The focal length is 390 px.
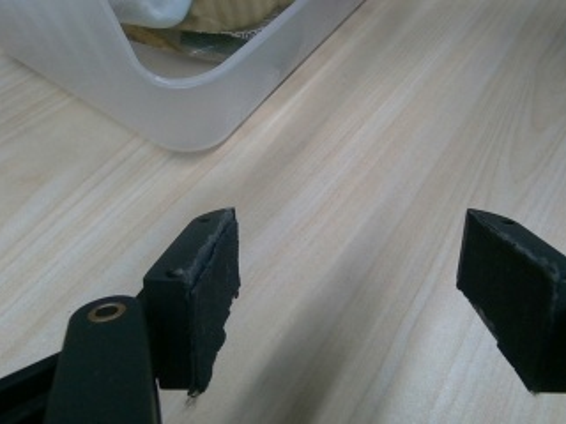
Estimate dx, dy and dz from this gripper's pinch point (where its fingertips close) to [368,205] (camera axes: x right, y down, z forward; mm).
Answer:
(20, -10, 60)

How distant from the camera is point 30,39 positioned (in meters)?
0.161

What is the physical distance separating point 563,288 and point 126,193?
0.158m

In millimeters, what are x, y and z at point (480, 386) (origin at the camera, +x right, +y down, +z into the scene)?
(74, 66, 138)

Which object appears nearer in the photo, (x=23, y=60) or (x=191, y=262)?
(x=191, y=262)

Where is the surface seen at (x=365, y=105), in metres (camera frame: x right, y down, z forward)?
(0.044, -0.057, 0.202)

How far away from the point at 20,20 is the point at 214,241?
13.2 cm

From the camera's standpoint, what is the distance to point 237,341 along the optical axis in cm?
14.3

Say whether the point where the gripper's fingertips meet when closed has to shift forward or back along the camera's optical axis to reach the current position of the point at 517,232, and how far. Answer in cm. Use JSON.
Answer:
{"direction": "back", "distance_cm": 3.1}

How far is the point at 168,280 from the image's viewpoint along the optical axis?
0.221ft

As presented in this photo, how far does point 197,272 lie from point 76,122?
148 mm

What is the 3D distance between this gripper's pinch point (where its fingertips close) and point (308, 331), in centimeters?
5.1

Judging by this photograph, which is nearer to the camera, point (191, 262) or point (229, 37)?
point (191, 262)

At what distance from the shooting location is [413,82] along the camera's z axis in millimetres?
213

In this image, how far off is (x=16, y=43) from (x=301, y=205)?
14.2cm

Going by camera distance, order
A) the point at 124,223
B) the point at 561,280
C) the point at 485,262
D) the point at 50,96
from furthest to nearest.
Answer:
the point at 50,96
the point at 124,223
the point at 485,262
the point at 561,280

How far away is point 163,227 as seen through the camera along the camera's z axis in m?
0.163

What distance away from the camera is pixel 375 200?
0.174m

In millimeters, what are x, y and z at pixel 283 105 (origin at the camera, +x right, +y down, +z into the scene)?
(1, -55, 199)

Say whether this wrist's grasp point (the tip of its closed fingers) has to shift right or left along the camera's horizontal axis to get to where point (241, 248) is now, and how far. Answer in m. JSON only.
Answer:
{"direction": "left", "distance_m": 0.036}

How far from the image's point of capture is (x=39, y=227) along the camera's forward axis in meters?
0.160

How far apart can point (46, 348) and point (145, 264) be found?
0.042m

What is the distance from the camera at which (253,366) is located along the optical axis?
0.139 metres

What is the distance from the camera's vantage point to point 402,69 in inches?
8.56

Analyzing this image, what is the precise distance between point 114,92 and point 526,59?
23.7 cm

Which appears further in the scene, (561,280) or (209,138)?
(209,138)

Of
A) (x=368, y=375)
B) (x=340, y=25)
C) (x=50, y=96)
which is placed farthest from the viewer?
(x=340, y=25)
